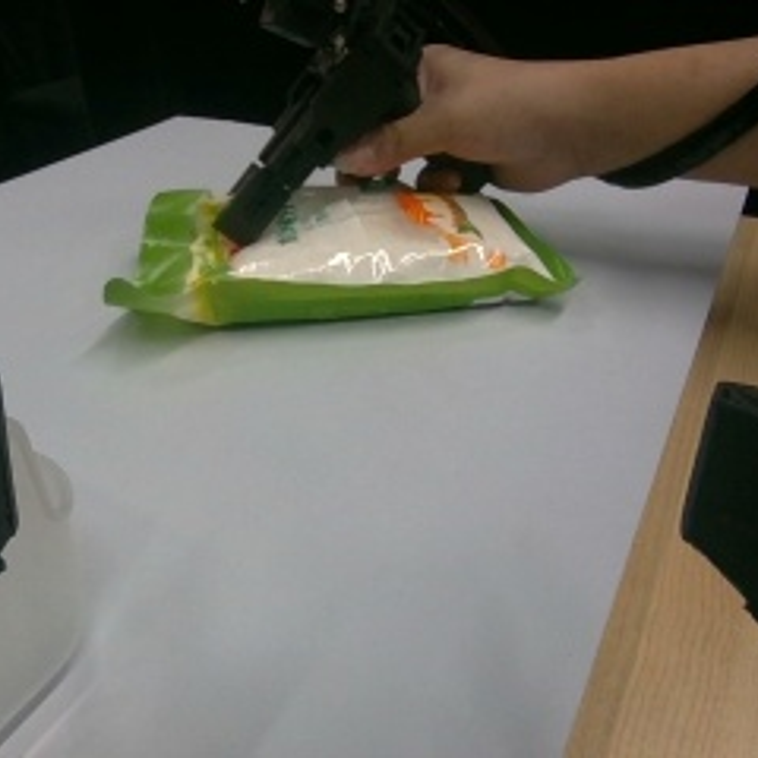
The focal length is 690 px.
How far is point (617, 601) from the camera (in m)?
0.21
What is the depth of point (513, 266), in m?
0.33
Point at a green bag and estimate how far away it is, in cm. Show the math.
Pixel: (383, 251)
Endpoints: (139, 258), (546, 249)
Span in the image = √((546 - 139)² + (258 - 249)²) = 407 px
True span ≈ 20.2 cm
Distance from the camera = focal length · true span / span in the image = 690 · 20.2 / 407 = 34.2 cm
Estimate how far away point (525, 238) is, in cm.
34.7
